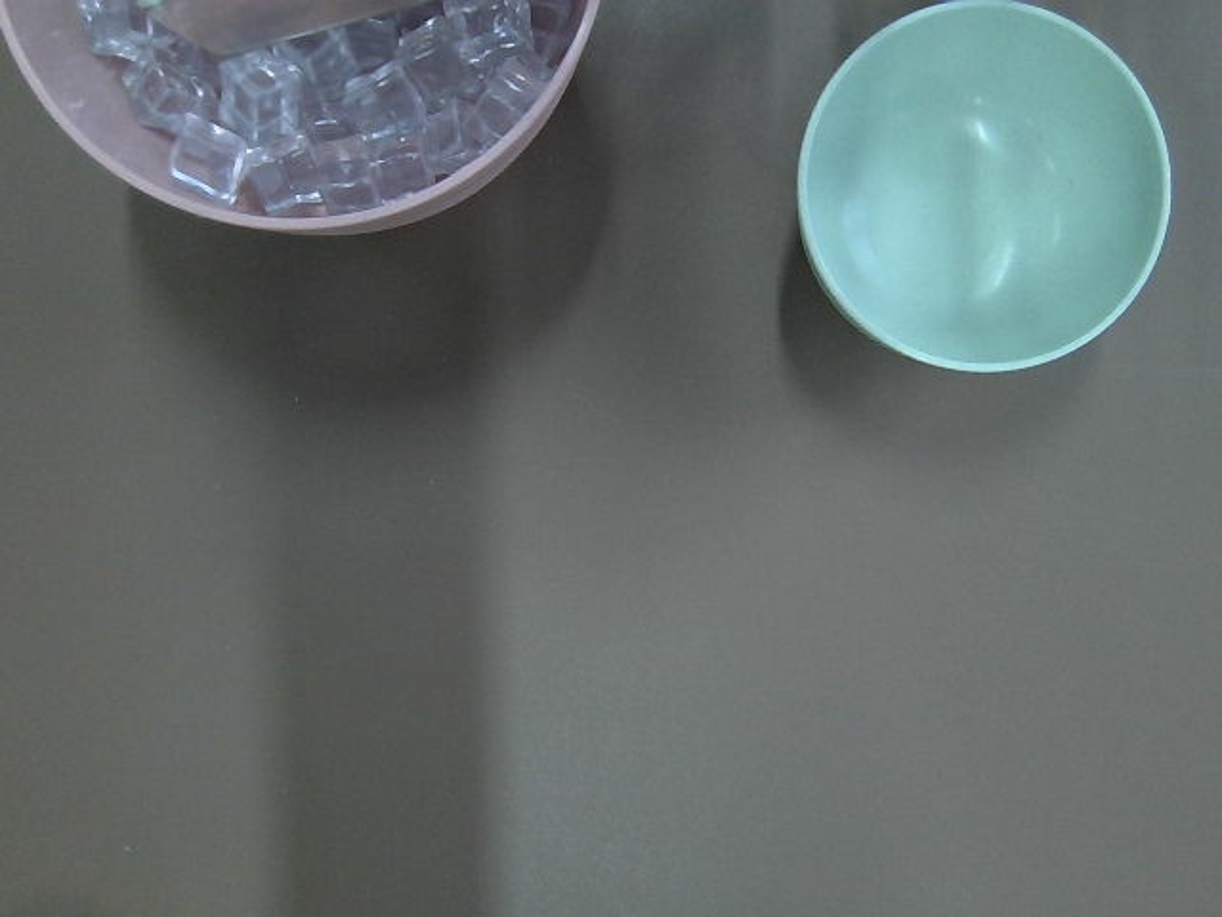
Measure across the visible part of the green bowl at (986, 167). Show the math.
True span ≈ 13.4 cm
Edge pixels: (799, 186), (1169, 186)
Apparent span = 1169 - 799 = 370 px
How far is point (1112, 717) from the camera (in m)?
0.371
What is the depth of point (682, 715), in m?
0.370
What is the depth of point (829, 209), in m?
0.352
